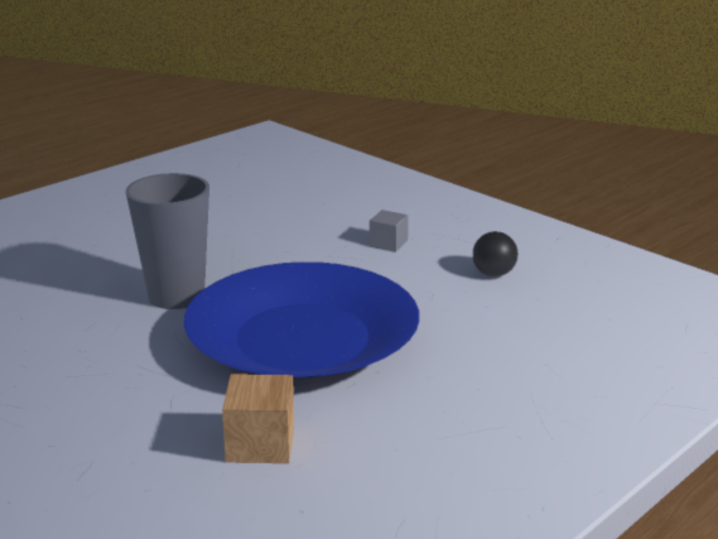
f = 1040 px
Q: Taking the block at column 259, row 419 as the closer one, how much farther is the cup at column 170, row 235?
a. 6.4 inches
b. 14.0 inches
A: a. 6.4 inches
Q: Taking pixel column 382, row 285 as the closer one, how much farther is pixel column 666, row 245?
a. 48.5 inches
b. 75.5 inches
A: b. 75.5 inches
Q: Taking pixel column 435, row 496 as the closer one, how much farther is the plate at column 302, row 318?
a. 4.2 inches
b. 24.4 inches
c. 7.5 inches
d. 13.6 inches
A: c. 7.5 inches
Q: distance camera the cube at column 388, row 230
a. 17.8 inches
b. 37.3 inches
A: b. 37.3 inches
Q: I'd like the distance from the camera to pixel column 345, row 331.
a. 10.3 inches
b. 32.2 inches
c. 18.2 inches
d. 56.9 inches
A: b. 32.2 inches
Q: How far away does pixel column 382, row 394 sit from the point where this was shot?
a. 15.4 inches
b. 8.1 inches
c. 29.3 inches
A: c. 29.3 inches
